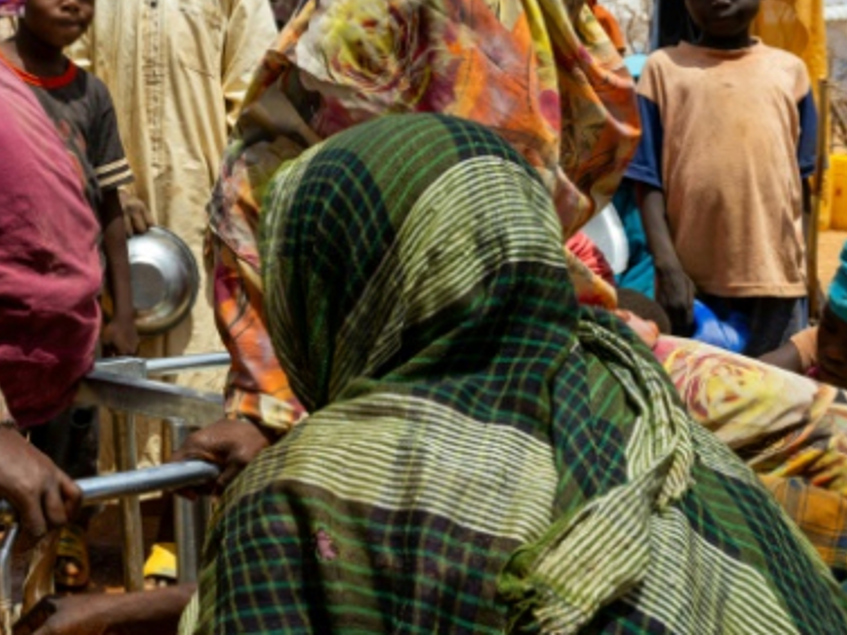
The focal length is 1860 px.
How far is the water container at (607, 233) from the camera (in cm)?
548.4
